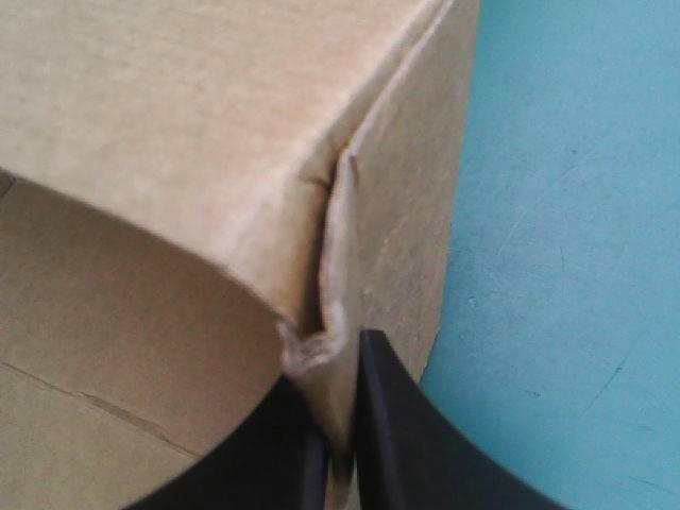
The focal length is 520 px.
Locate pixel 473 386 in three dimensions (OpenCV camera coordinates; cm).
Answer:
(6.2, 7.1, 24.2)

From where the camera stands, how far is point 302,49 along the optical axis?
9.7 centimetres

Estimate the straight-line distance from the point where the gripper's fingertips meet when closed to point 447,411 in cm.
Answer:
13.8

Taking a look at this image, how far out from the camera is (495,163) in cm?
26.8

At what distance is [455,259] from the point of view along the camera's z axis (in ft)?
0.850

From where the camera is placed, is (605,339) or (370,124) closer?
(370,124)

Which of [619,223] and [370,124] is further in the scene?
[619,223]

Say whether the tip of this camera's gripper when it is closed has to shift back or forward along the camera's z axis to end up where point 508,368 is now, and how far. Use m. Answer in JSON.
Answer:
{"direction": "forward", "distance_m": 0.118}

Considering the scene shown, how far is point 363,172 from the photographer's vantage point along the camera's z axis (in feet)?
0.306

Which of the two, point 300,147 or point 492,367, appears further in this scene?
point 492,367

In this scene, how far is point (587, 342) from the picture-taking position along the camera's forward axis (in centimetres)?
23.6

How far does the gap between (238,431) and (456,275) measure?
0.193 meters

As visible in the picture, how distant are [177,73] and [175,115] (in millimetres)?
12

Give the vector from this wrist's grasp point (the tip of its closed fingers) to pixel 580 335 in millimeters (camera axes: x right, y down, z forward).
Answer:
(107, 15, 115)

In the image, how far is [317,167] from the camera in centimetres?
8.3

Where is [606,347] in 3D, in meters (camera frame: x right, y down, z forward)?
(0.118, 0.052, 0.234)

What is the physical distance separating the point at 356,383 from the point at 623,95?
23.7cm

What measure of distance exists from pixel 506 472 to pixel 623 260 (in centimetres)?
20.6

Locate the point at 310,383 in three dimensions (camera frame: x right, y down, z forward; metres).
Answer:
(-0.004, 0.023, 0.078)

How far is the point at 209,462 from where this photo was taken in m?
0.069

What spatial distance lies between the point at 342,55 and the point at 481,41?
22.0cm

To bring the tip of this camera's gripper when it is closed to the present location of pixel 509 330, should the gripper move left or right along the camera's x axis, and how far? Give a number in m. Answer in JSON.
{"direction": "right", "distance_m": 0.078}

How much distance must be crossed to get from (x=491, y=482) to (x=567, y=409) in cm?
19.0

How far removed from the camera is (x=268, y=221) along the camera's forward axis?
7.5 centimetres

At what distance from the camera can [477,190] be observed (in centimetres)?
26.6
